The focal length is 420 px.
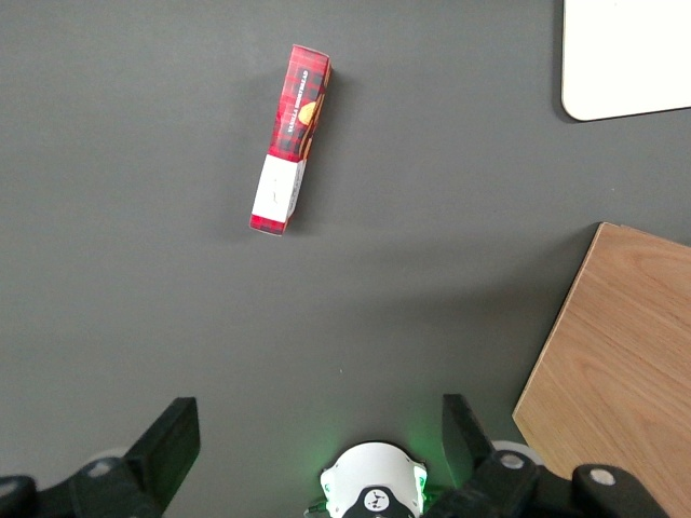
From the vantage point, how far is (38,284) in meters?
0.623

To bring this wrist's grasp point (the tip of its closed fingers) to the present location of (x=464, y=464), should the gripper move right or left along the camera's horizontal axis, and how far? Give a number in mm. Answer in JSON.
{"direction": "right", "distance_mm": 45}

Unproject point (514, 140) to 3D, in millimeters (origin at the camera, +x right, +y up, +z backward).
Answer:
(228, 170, -573)

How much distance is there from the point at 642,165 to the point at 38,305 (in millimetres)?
912

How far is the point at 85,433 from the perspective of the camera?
70.8 cm

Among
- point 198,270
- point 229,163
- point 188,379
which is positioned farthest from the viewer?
point 188,379

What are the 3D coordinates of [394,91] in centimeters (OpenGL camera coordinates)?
(6.1, 22.9, -55.0)

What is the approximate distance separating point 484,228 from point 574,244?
0.465 feet

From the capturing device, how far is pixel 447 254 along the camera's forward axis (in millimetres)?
621

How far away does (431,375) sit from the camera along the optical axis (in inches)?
26.96

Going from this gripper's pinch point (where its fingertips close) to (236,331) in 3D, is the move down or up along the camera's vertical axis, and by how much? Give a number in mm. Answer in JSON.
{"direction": "down", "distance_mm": 53}

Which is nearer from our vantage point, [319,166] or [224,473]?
[319,166]

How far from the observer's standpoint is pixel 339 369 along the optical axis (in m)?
0.678

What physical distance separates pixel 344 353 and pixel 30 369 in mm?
505

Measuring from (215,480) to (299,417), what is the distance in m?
0.208

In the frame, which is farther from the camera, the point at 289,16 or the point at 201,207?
the point at 201,207

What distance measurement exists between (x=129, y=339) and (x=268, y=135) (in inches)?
15.22

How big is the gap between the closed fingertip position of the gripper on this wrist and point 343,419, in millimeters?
584

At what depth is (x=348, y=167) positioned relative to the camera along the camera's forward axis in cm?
58.0

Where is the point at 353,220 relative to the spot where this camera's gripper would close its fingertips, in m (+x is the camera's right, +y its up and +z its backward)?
(0.019, 0.116, -0.439)

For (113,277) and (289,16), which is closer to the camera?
(289,16)

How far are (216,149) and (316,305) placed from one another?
267mm

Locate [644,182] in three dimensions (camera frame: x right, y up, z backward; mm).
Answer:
(422, 117, -594)

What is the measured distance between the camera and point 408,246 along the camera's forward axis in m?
0.616

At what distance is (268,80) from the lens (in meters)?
0.544

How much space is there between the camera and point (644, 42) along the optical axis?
0.536 m

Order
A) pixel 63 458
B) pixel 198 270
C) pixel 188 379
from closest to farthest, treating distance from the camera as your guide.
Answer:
pixel 198 270 < pixel 188 379 < pixel 63 458
